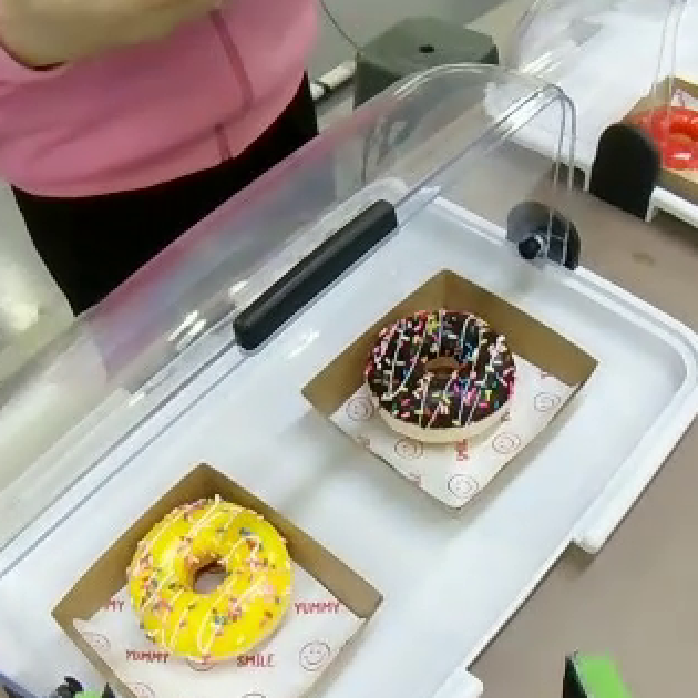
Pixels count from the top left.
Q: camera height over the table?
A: It's 43.6 cm up.
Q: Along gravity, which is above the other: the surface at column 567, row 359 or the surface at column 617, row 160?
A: It's the surface at column 617, row 160.
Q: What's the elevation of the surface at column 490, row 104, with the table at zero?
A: Its height is 18.5 cm.
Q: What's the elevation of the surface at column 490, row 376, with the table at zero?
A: It's 4.3 cm up.
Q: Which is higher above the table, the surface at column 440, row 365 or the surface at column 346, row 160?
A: It's the surface at column 346, row 160.
